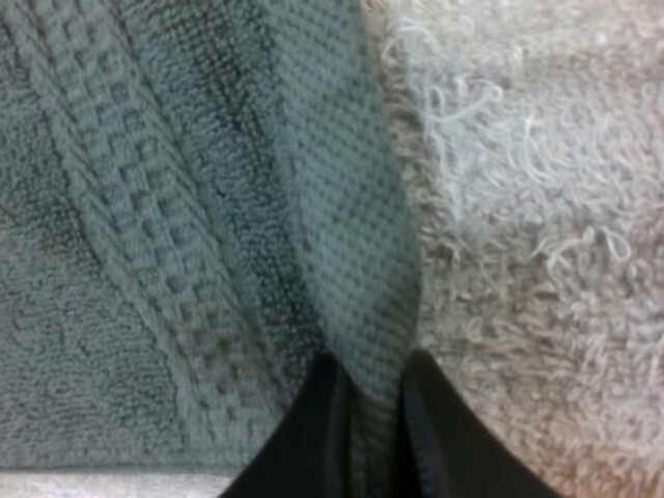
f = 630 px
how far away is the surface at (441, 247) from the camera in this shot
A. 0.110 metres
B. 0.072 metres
A. 0.110 metres

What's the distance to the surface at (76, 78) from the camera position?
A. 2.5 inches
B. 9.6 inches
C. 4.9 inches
C. 4.9 inches

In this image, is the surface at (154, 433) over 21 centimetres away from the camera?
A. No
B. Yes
A. No

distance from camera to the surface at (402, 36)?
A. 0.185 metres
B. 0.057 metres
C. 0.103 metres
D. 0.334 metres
C. 0.103 metres

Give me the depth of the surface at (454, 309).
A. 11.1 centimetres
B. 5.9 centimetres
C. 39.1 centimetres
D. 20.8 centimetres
A. 11.1 centimetres

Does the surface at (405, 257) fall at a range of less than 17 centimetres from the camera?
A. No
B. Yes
B. Yes

